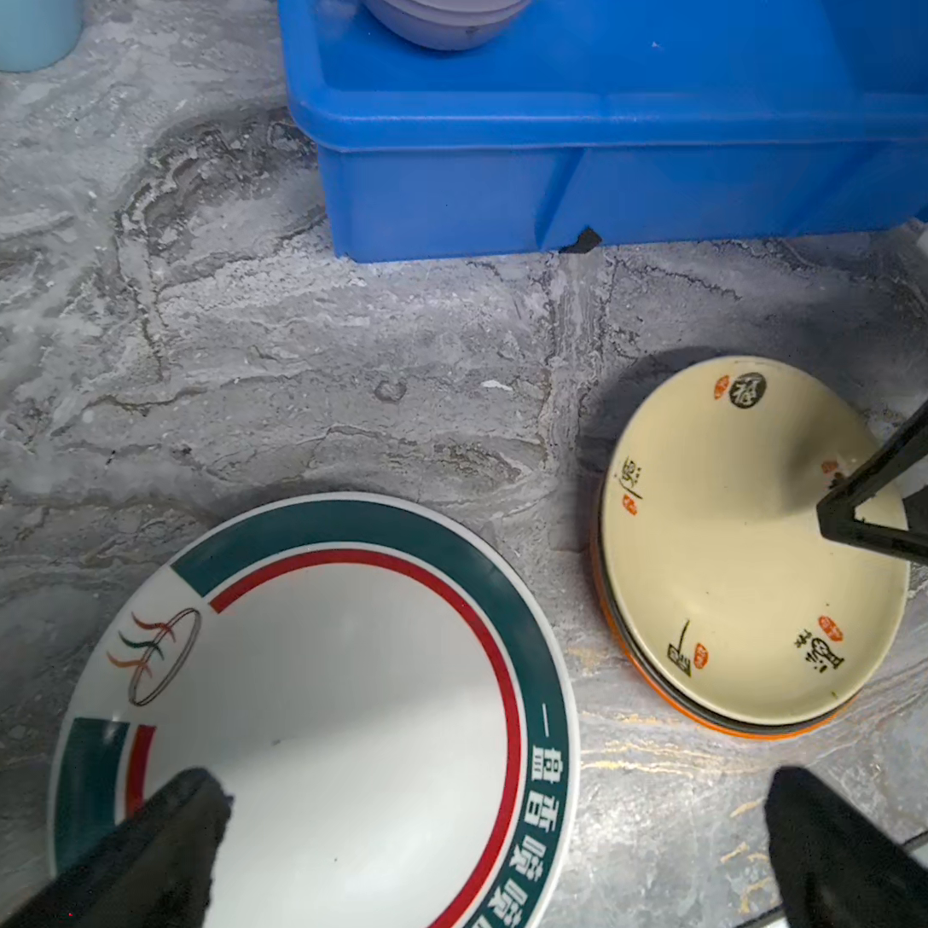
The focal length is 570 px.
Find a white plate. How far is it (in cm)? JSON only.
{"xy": [328, 726], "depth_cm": 22.0}
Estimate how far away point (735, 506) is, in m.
0.279
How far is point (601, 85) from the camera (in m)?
0.328
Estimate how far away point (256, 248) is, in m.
0.270
